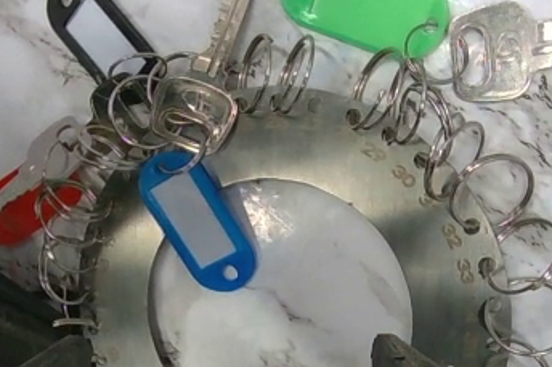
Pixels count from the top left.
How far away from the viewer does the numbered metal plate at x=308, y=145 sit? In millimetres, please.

Approx. 188 mm

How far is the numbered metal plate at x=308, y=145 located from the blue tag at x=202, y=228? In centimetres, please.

Approx. 4.2 cm

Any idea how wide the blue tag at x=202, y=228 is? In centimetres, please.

Approx. 2.3 cm

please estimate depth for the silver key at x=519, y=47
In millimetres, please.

Approx. 165 mm

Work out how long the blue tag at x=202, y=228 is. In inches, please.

Approx. 1.9 in

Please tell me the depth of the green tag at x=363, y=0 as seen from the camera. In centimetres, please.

Approx. 17.4 cm

